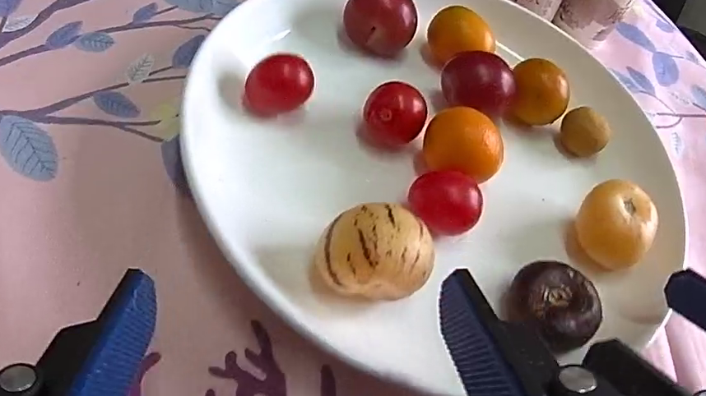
(1) Suppose the picture is drawn on a screen starting at its bottom row. Which shows up first, the striped melon or the red tomato at pixel [276, 82]?
A. the red tomato
B. the striped melon
Solution: B.
(2) Viewing this photo on a small screen that starts at the top and scrolls down, which of the striped melon or the red tomato at pixel [276, 82] comes into view first?
A. the striped melon
B. the red tomato
Solution: B.
